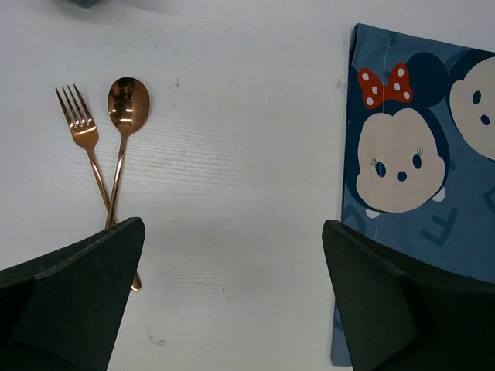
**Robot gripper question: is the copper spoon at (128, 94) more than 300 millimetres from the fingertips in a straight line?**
no

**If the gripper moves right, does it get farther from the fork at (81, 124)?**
yes

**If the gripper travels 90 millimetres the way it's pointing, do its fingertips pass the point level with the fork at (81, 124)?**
no

